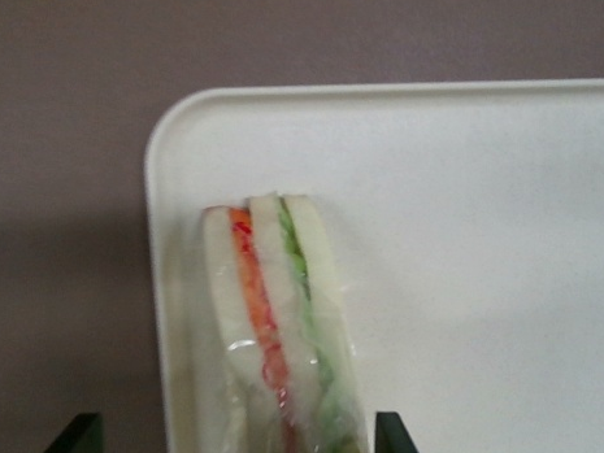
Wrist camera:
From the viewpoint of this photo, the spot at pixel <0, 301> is 0.23 m away.
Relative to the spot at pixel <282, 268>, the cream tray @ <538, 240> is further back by 0.06 m.
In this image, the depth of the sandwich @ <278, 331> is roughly 0.17 m.
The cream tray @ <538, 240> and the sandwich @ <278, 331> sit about 0.15 m from each other.
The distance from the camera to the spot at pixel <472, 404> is 0.25 m.
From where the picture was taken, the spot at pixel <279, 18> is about 0.23 m away.
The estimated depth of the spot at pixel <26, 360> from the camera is 0.23 m.
